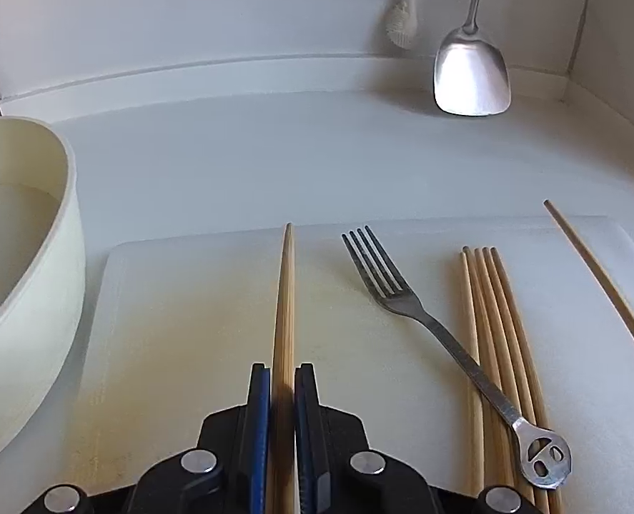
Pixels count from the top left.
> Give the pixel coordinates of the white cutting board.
(175, 331)
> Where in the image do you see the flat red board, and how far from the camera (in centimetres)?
I can't spot any flat red board.
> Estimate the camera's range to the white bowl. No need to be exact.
The white bowl sits about 18 cm away.
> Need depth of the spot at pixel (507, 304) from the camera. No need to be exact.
I'd say 23 cm.
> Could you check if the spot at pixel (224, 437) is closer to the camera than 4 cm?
no
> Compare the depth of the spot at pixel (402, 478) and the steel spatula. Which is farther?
The farther one is the steel spatula.
